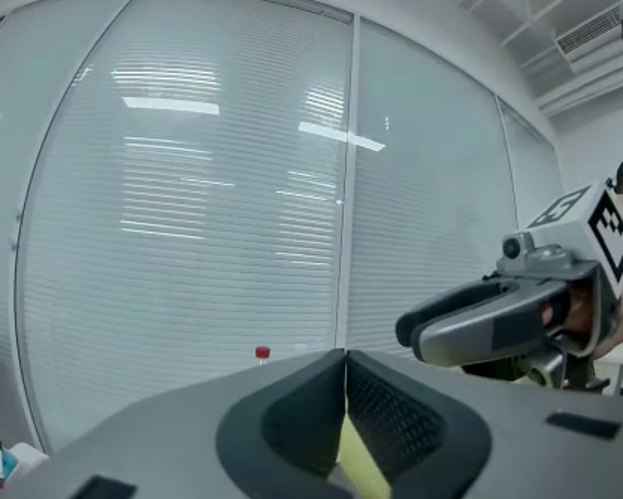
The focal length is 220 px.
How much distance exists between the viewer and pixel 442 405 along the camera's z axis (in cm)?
5.4

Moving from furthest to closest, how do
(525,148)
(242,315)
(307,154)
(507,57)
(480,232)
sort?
(507,57) > (525,148) > (480,232) > (307,154) > (242,315)

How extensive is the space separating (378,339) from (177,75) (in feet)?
4.000

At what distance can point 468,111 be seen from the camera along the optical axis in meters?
0.993

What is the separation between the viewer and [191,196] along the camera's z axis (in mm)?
653

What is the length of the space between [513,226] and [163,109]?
1771mm

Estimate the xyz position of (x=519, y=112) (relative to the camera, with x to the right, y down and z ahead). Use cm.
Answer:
(165.6, -112.7, 118.7)

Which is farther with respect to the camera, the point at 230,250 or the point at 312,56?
the point at 312,56

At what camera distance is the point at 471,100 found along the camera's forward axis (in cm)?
101.5

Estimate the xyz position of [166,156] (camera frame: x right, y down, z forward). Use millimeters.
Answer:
(-467, -289, 637)

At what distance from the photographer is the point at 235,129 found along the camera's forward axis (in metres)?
0.693

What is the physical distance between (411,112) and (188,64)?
37.85 inches

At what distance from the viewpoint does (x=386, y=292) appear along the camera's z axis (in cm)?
78.6

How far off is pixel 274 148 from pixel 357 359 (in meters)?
0.749

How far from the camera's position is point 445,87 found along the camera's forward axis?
964 mm

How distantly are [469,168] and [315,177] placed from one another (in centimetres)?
83.8

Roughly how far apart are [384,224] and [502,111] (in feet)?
4.772

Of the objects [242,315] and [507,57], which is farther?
[507,57]

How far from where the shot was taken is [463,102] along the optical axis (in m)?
0.992

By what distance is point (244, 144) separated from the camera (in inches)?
27.52

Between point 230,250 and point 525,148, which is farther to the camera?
point 525,148

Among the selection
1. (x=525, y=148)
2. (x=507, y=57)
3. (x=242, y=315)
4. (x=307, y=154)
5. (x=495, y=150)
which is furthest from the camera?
(x=507, y=57)

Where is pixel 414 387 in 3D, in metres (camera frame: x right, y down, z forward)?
(0.034, 0.048, 0.065)
